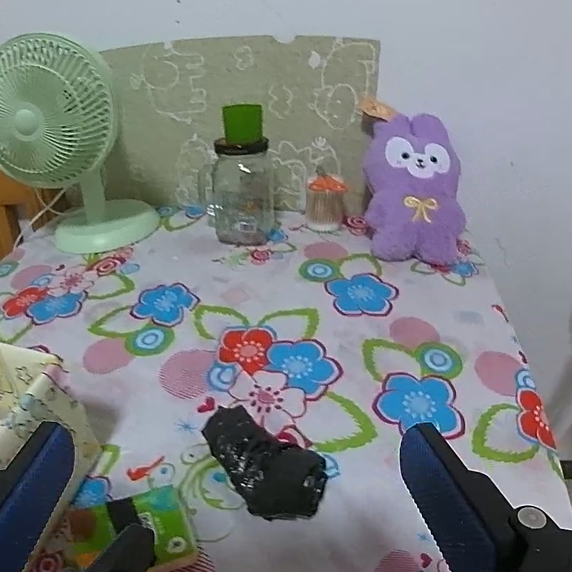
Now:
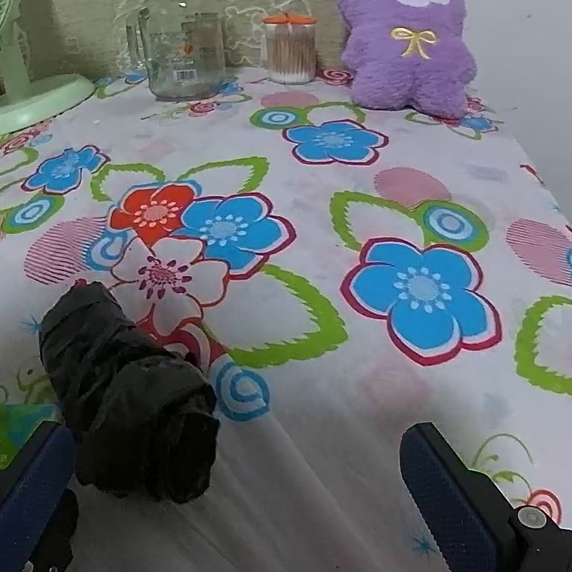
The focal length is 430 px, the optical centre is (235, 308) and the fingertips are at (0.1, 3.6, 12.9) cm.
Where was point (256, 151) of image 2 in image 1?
[309, 303]
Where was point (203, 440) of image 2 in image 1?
[322, 486]
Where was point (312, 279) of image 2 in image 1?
[355, 400]
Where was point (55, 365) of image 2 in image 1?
[225, 452]
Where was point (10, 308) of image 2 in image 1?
[161, 414]
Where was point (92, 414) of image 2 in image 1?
[253, 478]
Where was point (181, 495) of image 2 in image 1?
[309, 514]
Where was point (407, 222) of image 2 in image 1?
[411, 360]
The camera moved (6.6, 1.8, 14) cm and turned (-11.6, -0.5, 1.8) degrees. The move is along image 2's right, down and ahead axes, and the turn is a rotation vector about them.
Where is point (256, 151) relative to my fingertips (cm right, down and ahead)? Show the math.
Match in image 1: (309, 303)
Lens distortion: too large to triangulate
Depth ≈ 30.8 cm
Right of the camera ≈ 1.6 cm
Down from the camera ≈ -11.8 cm
Offset = (right, down, depth) − fingertips = (1.6, -11.8, 30.8) − (0.1, 3.6, 12.9) = (1.5, -15.4, 17.9) cm
Is that point where the fingertips would close? no
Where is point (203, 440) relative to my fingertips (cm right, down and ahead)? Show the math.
Match in image 1: (322, 486)
Lens distortion: too large to triangulate
Depth ≈ 11.6 cm
Right of the camera = (x − centre x) × depth ÷ focal length = (203 − 235) × 11.6 ÷ 430 = -0.9 cm
Down from the camera = (y − centre y) × depth ÷ focal length = (440 − 308) × 11.6 ÷ 430 = 3.6 cm
Offset = (right, down, depth) − fingertips = (-0.9, 3.6, 11.6) − (0.1, 3.6, 12.9) = (-1.0, 0.0, -1.3) cm
Is that point where the fingertips would close? yes
